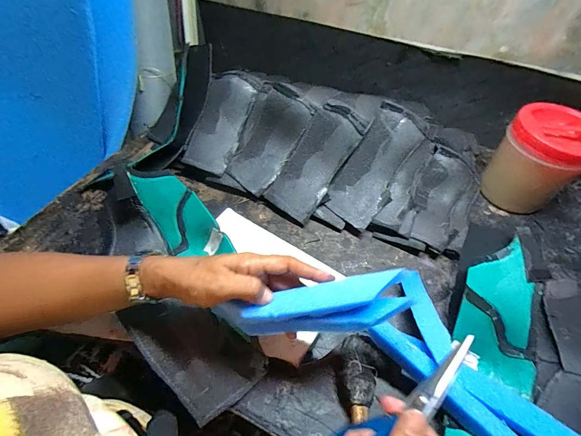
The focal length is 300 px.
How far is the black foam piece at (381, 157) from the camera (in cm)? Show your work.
Opposite edges: (411, 112), (343, 220)
Actual span ≈ 20.6 cm
Span in pixels = √((411 − 343)² + (220 − 112)²) = 128 px
Depth = focal length × actual span ÷ span in pixels = 300 × 20.6 ÷ 128 = 48.3 cm
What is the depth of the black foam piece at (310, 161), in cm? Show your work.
Opposite edges: (351, 107), (284, 211)
Actual span ≈ 20.5 cm
Span in pixels = √((351 − 284)² + (211 − 107)²) = 124 px
Depth = focal length × actual span ÷ span in pixels = 300 × 20.5 ÷ 124 = 49.6 cm
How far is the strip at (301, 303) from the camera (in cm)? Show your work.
Opposite edges: (211, 310), (404, 272)
Actual span ≈ 18.5 cm
Span in pixels = √((404 − 211)² + (310 − 272)²) = 197 px
Depth = focal length × actual span ÷ span in pixels = 300 × 18.5 ÷ 197 = 28.2 cm
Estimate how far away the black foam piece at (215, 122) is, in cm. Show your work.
Opposite edges: (240, 71), (203, 170)
Actual span ≈ 19.1 cm
Span in pixels = √((240 − 203)² + (170 − 71)²) = 106 px
Depth = focal length × actual span ÷ span in pixels = 300 × 19.1 ÷ 106 = 54.1 cm
